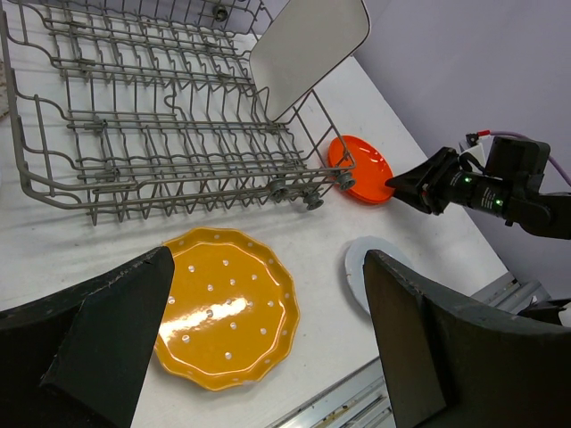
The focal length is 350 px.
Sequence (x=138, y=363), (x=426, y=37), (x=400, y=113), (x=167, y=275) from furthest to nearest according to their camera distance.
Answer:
(x=400, y=113) > (x=426, y=37) > (x=167, y=275) > (x=138, y=363)

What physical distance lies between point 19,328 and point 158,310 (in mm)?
72

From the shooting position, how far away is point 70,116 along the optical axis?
0.468 m

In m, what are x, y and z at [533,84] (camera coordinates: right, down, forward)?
(0.507, -0.265, 0.690)

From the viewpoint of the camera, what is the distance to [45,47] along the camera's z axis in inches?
20.03

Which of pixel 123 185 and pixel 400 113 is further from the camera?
pixel 400 113

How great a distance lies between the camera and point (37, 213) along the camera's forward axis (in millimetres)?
391

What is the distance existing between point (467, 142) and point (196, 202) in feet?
1.623

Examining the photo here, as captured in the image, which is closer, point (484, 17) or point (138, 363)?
point (138, 363)

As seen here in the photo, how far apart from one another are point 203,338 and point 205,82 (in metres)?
0.447

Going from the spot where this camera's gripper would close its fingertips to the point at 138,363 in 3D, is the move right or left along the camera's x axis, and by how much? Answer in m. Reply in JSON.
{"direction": "left", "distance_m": 0.041}

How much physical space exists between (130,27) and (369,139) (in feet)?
1.688

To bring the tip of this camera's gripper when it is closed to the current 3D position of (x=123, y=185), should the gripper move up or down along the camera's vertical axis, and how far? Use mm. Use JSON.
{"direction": "up", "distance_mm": 49}

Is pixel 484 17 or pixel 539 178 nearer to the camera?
pixel 539 178

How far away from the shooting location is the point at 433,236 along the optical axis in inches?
27.14

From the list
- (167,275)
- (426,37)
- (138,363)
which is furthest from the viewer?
(426,37)

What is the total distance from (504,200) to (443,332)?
528 millimetres

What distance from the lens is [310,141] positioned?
67.3cm

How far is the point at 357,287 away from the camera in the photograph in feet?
1.696

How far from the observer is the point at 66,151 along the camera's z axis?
0.441 metres

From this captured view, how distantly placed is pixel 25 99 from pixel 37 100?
0.018 m

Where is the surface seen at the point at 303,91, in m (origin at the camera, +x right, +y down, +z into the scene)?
(0.041, -0.206, 0.570)

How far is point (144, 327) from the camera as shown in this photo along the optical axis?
0.121 meters

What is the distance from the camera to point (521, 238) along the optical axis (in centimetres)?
76.0

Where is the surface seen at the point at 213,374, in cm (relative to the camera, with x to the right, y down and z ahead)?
(-7.1, 17.1, 38.0)

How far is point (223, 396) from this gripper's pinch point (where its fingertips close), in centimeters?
29.8

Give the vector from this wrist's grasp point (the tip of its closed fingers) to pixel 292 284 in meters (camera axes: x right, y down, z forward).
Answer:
(0.023, 0.072, 0.313)
